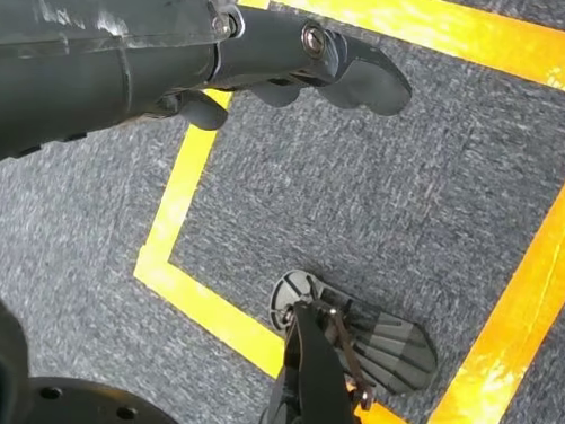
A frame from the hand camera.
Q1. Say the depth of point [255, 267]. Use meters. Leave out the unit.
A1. 0.982

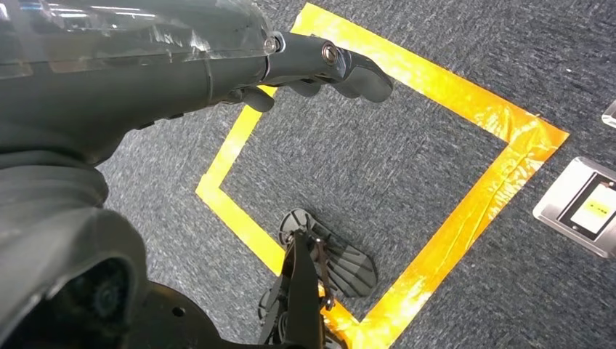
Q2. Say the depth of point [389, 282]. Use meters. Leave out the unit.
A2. 0.825

